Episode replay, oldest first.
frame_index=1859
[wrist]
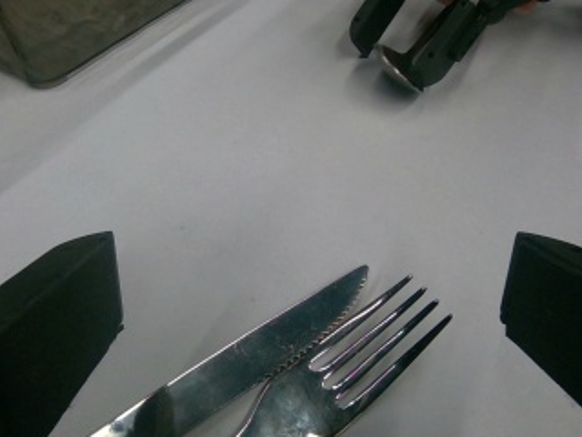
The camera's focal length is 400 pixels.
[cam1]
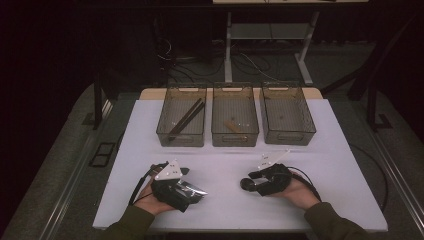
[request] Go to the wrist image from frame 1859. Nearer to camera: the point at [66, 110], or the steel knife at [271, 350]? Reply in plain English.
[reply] For the point at [66, 110] versus the steel knife at [271, 350], closer to the camera is the steel knife at [271, 350].
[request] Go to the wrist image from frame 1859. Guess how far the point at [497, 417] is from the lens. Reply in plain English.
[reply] The camera sees the point at [497, 417] at a depth of 12.3 cm.
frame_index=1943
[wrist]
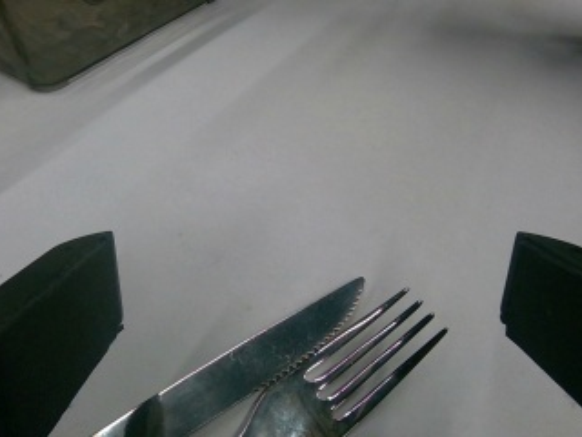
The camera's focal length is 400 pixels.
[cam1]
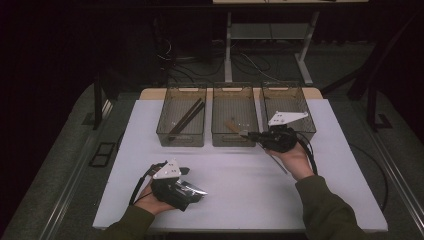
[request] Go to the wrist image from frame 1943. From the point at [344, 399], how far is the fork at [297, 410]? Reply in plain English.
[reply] A string stretched from the point at [344, 399] to the fork at [297, 410] would measure 1.5 cm.
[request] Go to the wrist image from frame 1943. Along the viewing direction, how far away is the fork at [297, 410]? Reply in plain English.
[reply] The fork at [297, 410] sits 11.7 cm from the camera.
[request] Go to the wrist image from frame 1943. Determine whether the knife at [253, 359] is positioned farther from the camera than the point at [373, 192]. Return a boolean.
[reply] false
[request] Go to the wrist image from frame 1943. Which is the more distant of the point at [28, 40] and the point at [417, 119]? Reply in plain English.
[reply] Comparing the point at [417, 119] and the point at [28, 40], the more distant object is the point at [417, 119].
